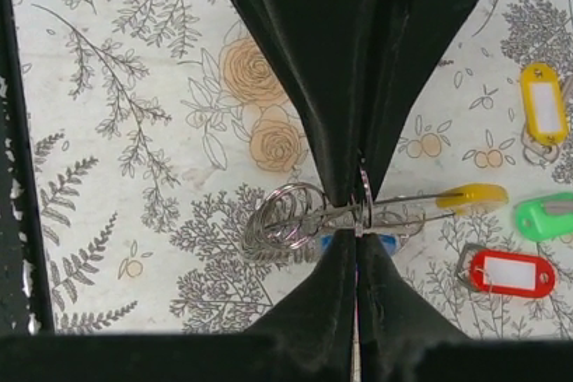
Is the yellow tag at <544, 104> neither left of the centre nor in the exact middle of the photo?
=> Yes
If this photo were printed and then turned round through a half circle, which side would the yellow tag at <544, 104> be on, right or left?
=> Left
